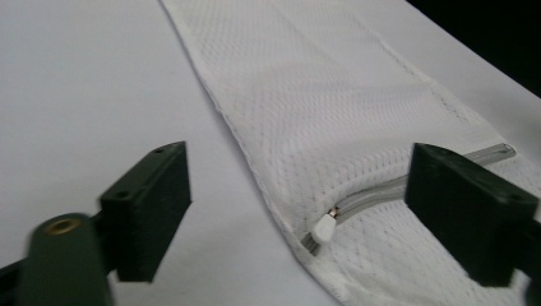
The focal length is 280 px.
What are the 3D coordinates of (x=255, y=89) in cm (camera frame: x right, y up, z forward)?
(-1.2, 5.8, 25.7)

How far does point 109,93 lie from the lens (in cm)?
20.9

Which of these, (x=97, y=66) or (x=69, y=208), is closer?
(x=69, y=208)

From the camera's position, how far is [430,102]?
33.7 centimetres

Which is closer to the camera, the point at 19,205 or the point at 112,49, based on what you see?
the point at 19,205

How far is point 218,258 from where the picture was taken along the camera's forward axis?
6.30 inches

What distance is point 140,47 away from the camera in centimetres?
24.9

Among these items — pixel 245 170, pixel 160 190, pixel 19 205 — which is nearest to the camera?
pixel 160 190

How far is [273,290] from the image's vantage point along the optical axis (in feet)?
0.517

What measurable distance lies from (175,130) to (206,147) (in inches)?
1.04

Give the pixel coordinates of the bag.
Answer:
[332,101]

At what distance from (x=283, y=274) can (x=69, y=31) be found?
263 millimetres

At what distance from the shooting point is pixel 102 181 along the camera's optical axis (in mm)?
167

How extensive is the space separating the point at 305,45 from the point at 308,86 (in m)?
0.069

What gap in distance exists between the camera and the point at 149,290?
14.0cm

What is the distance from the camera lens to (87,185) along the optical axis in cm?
16.2

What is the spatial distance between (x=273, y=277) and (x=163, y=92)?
0.540 feet

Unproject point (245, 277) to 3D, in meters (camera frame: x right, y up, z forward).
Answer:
(-0.013, -0.071, 0.157)
